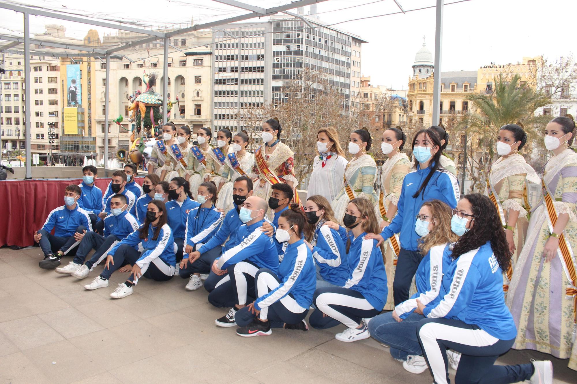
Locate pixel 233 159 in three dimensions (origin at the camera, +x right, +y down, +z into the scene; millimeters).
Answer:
(-742, -438, 6500)

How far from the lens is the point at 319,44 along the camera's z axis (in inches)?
3137

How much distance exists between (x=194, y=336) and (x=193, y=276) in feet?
4.76

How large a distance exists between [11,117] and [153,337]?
3421 inches

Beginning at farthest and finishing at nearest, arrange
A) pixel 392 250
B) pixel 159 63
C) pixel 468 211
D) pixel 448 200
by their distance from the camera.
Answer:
pixel 159 63, pixel 392 250, pixel 448 200, pixel 468 211

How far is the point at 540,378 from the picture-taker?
3.20 m

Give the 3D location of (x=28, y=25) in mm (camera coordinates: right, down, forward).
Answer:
(-4337, -2778, 8062)

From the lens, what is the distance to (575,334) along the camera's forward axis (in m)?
3.70

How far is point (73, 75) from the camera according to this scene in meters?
17.7

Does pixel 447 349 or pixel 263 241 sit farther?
pixel 263 241

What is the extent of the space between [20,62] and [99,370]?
15.8 meters

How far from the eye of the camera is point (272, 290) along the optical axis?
4.15 metres

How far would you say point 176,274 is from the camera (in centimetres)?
614

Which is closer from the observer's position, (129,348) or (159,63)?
(129,348)

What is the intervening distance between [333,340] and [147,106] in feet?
55.2

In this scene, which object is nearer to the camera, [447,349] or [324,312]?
[447,349]

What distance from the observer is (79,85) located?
2117cm

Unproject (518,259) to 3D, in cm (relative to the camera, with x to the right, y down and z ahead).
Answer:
(190, 56, 401)

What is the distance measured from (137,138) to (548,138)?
617 inches

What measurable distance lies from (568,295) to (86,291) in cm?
470

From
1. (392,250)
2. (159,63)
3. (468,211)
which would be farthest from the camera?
(159,63)

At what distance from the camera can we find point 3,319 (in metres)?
4.49

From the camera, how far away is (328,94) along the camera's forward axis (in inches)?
1138
